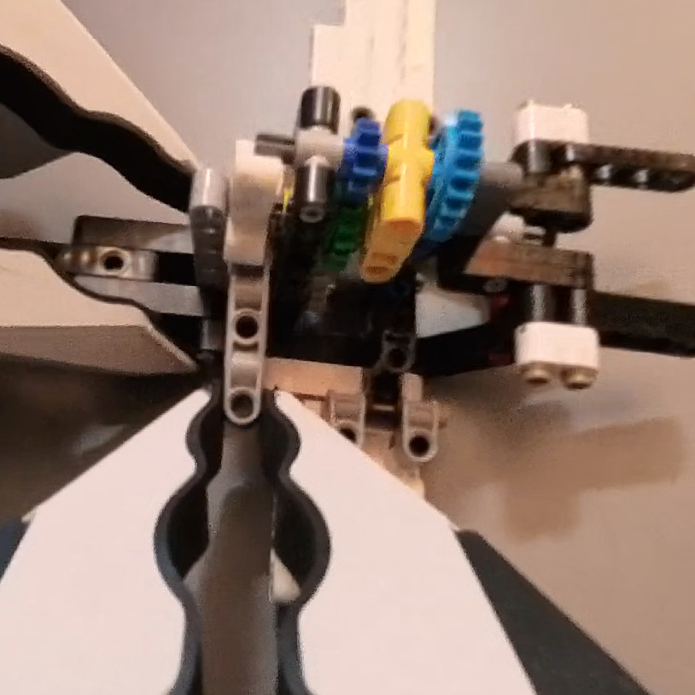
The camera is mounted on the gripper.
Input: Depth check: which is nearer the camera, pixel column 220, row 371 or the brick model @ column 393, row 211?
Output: The brick model @ column 393, row 211.
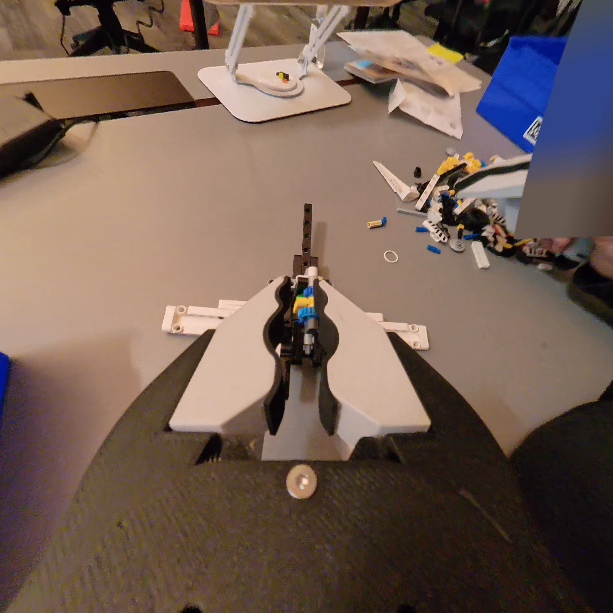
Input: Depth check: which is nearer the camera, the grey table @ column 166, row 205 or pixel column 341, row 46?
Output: The grey table @ column 166, row 205.
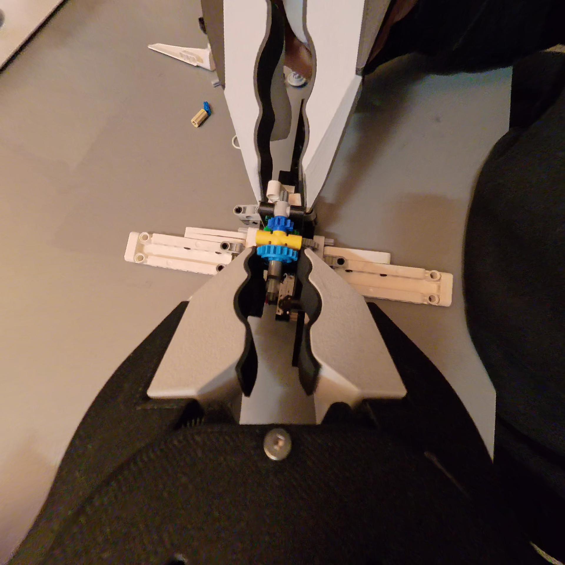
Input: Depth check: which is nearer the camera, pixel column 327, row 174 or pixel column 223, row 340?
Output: Pixel column 223, row 340.
